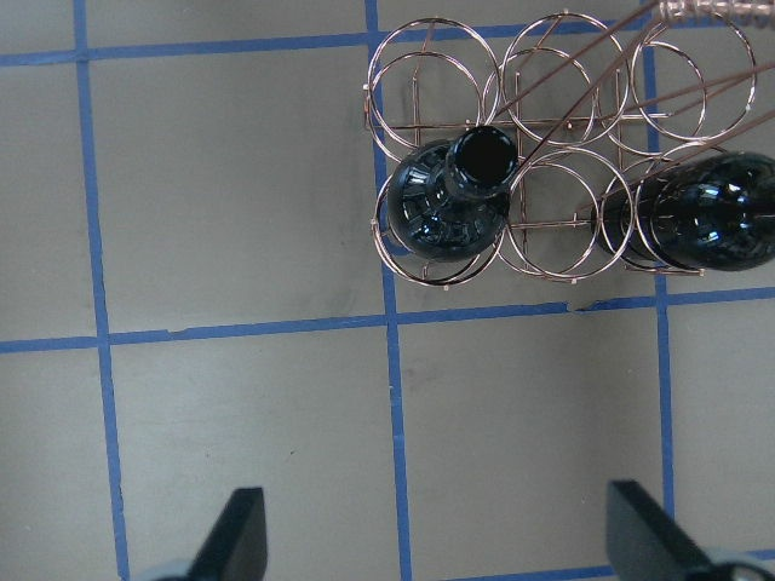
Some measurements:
Query: find the forward offset of the bottle at (x=451, y=188) from the fingertips along the gripper's axis
Report lengths in millimeters. Answer in a sentence.
Result: The approach depth from the fingertips to the bottle at (x=451, y=188) is about 102 mm.
Query: right of the claw: the bottle at (x=451, y=188)? Return a boolean.
Result: true
Query: To point my fingers straight at the bottle at (x=451, y=188), up or down in my image? Answer in a sentence.
Result: For the jaws to point directly at the bottle at (x=451, y=188), the camera frame direction is up.
